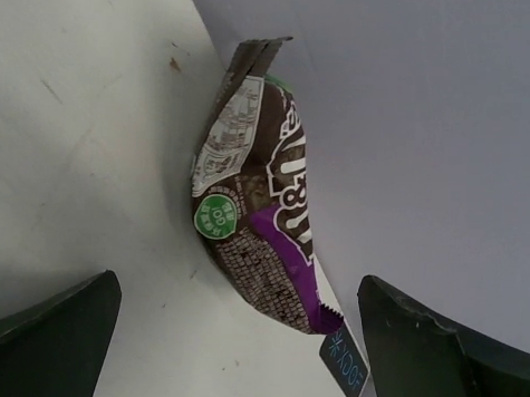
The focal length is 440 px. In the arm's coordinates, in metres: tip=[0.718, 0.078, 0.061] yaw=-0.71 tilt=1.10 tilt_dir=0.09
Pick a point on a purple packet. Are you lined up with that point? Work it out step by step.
Purple packet: at (261, 228)
Going straight down, the gripper lands at: (171, 267)
Error right in the picture ≈ 0.013 m
Error up in the picture ≈ 0.017 m
Picture right, in the arm's axes = (cos(yaw), sin(yaw)) = (cos(-0.71), sin(-0.71)) = (0.758, -0.652)
Picture up, in the arm's axes = (-sin(yaw), cos(yaw)) = (0.652, 0.758)
Move = error right × picture right + error up × picture up = 0.013 × (0.758, -0.652) + 0.017 × (0.652, 0.758) = (0.021, 0.004) m
Target = tip + move = (0.718, 0.078) + (0.021, 0.004) = (0.739, 0.082) m
Distance to move = √(0.021² + 0.004²) = 0.021 m
Lined up (within 0.02 m)? 0.021 ≥ 0.02, so no
